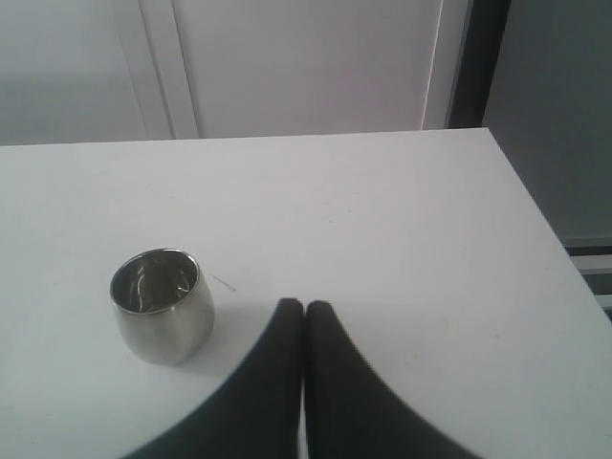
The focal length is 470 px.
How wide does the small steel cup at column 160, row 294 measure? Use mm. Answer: I'd estimate 72 mm.
